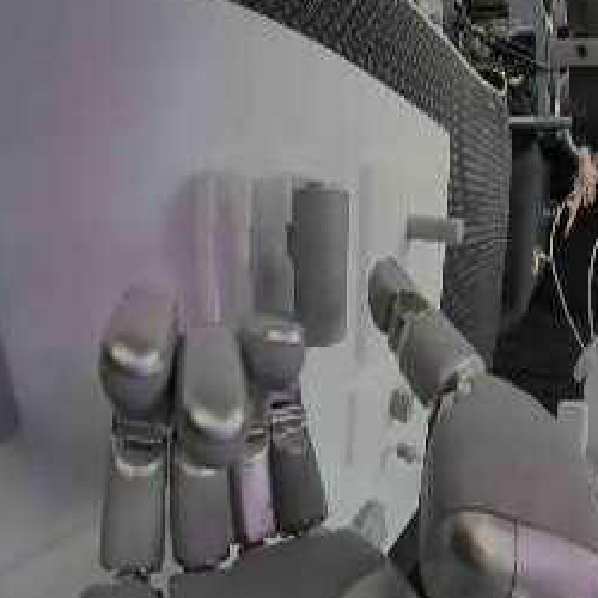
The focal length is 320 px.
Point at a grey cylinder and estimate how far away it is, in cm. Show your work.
Pixel: (316, 238)
Edge pixels: (295, 265), (348, 265)
Apparent size = 348 - 295 = 53 px
Actual size: about 2.4 cm
Distance from the camera = focal length * actual size / apparent size = 320 * 2.4 / 53 = 14.5 cm
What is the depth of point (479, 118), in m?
0.37
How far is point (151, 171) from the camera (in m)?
0.10
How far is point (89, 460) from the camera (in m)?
0.10
